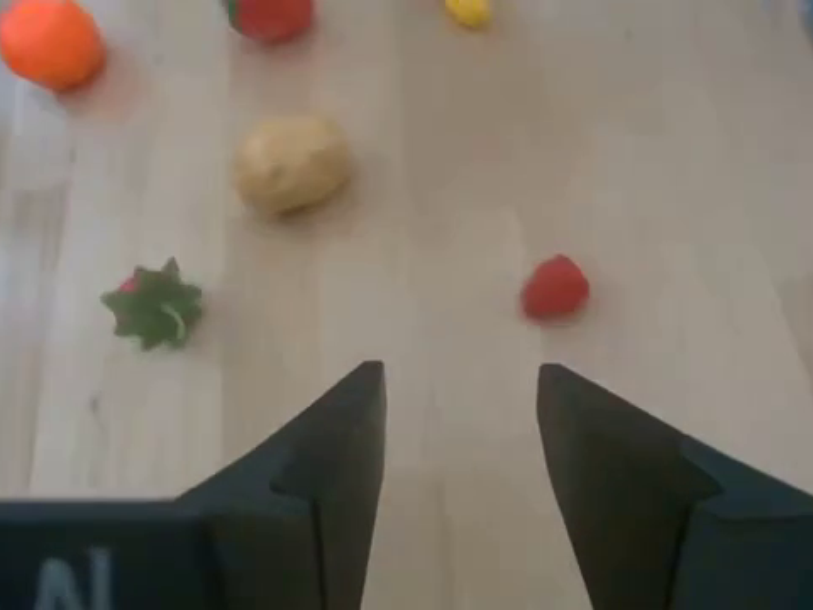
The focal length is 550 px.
[request] Which half of the photo would a careless crop have to discard to lose the red berry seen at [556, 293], left or right?
[reply] right
[request] Would pulling the red berry to the left bring it closer to the centre of the photo?
[reply] yes
